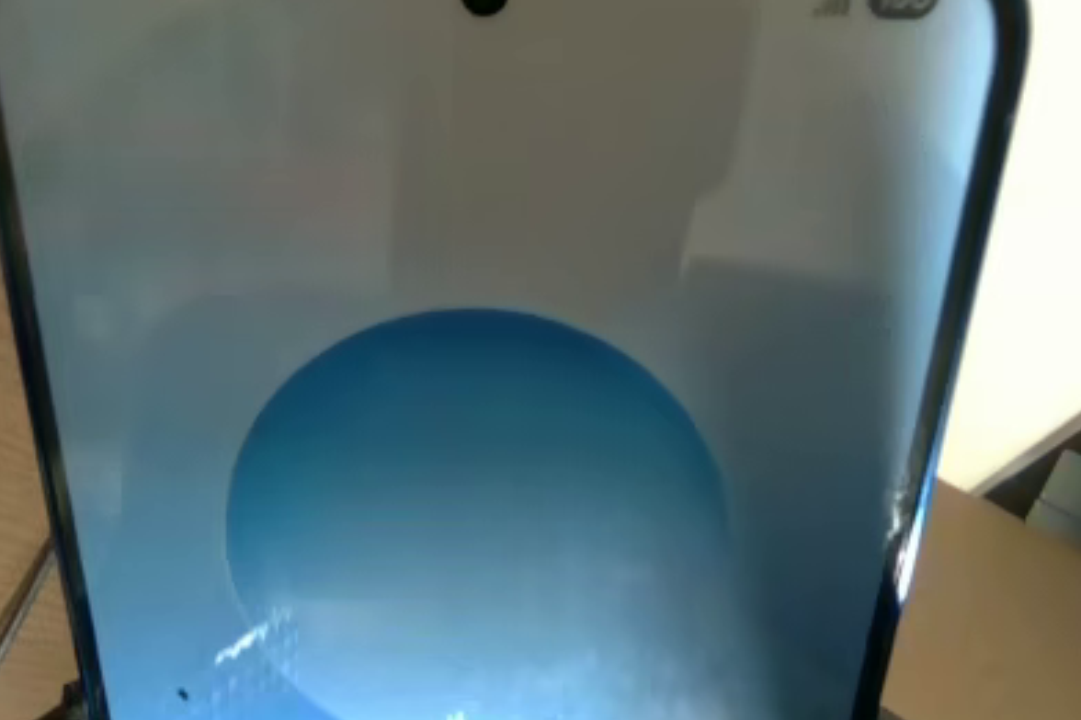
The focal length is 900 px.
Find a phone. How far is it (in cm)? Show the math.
Location: (494, 222)
Edges: (37, 438), (936, 438)
Size in the image = 936 - 37 = 899 px
Actual size ≈ 7.6 cm
Depth = focal length × actual size / size in the image = 900 × 7.6 / 899 = 7.6 cm
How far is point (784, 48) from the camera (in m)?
0.065
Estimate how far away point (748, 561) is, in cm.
7.8
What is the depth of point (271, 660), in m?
0.082
